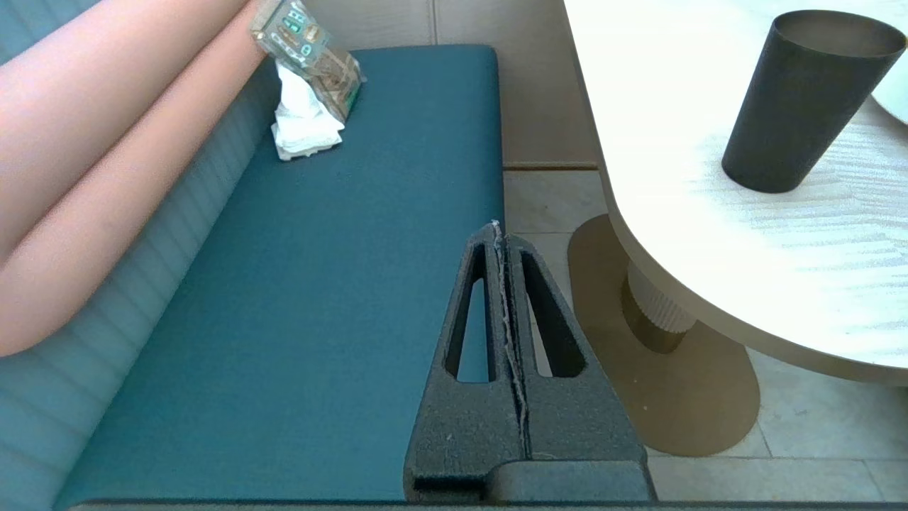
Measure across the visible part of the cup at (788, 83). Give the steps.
Real size ≈ 7.8 cm
Edges: (758, 60), (843, 127)
Size in the image = √((843 − 758)² + (127 − 60)²) = 108 px
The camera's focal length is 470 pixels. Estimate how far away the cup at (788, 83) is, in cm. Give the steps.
Depth = focal length × real size / size in the image = 470 × 7.8 / 108 = 33.9 cm
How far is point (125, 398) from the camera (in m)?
0.61
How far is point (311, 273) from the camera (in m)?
0.74
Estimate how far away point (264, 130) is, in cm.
101.3
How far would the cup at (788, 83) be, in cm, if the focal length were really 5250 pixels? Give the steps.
Depth = focal length × real size / size in the image = 5250 × 7.8 / 108 = 379.2 cm
